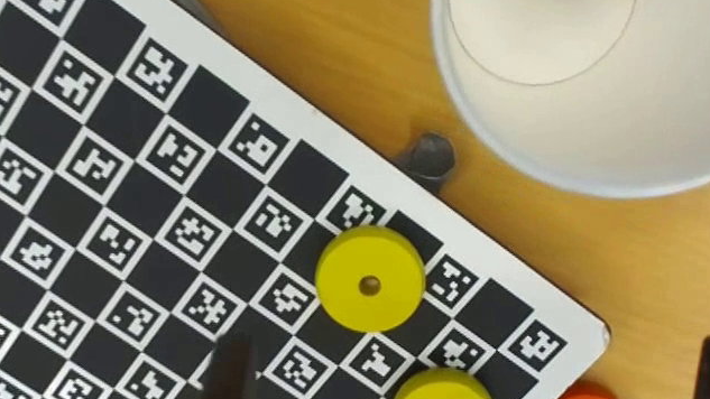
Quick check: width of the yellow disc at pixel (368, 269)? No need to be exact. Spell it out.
four centimetres
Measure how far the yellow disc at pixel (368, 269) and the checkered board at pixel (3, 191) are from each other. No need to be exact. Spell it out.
thirteen centimetres
